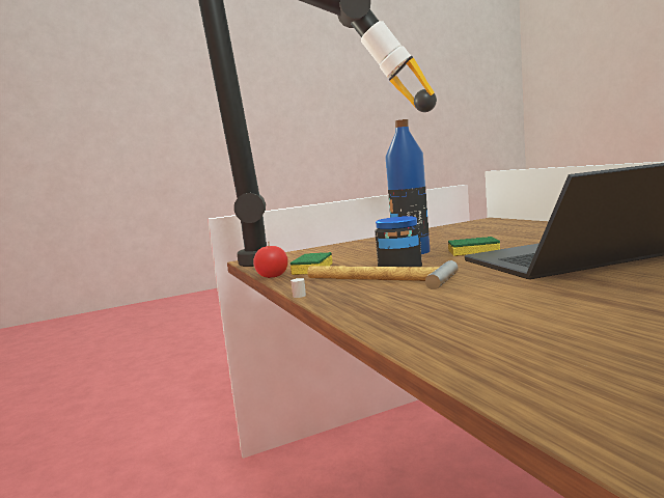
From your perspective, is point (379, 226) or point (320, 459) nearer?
point (379, 226)

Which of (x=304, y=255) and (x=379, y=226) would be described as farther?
(x=304, y=255)

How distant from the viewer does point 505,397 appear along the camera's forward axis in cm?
44.2

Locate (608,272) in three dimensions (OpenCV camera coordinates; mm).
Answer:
(463, 39, 825)

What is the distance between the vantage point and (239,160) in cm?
119.2

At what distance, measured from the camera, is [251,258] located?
1.212 meters

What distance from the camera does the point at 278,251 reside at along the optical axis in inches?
40.93

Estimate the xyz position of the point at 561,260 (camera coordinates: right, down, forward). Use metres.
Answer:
(0.384, 0.020, 0.823)

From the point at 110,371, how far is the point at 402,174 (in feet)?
6.330

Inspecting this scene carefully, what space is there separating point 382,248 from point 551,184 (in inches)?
28.43

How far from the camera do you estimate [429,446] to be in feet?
4.908

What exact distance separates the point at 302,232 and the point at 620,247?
2.986 ft

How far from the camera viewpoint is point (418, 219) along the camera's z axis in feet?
3.719

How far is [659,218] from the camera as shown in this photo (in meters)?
0.823

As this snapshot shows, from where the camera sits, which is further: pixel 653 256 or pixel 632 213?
pixel 653 256

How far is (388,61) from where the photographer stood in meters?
1.196

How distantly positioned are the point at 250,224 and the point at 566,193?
0.739 metres
